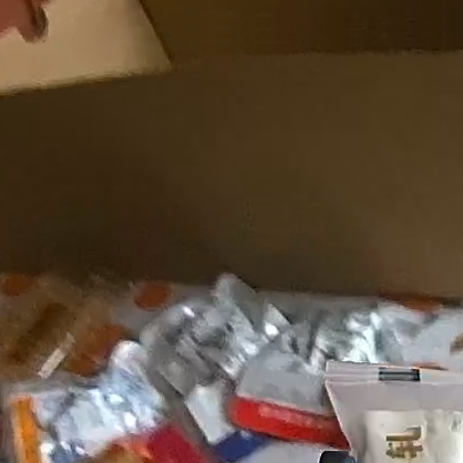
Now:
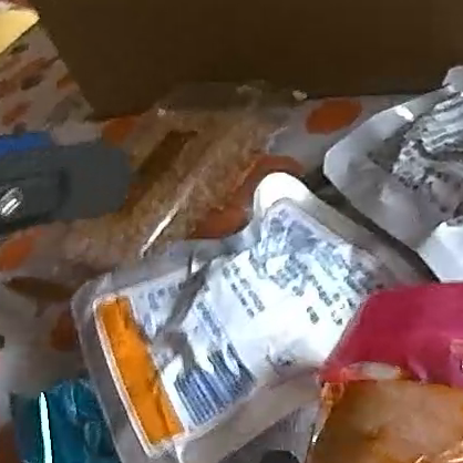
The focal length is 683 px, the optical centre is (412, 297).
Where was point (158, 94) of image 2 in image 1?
[40, 268]
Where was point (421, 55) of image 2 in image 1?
[206, 263]
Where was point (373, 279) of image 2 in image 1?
[162, 415]
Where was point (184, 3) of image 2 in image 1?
[58, 212]
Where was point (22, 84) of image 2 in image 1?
out of view
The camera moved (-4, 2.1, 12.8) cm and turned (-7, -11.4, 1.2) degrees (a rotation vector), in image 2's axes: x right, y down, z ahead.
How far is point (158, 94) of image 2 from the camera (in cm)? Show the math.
Match in image 1: (40, 268)
Lens distortion: too large to triangulate
Estimated depth ≈ 25.8 cm
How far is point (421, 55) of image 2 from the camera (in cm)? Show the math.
Match in image 1: (206, 263)
Lens distortion: too large to triangulate
Estimated depth ≈ 21.0 cm
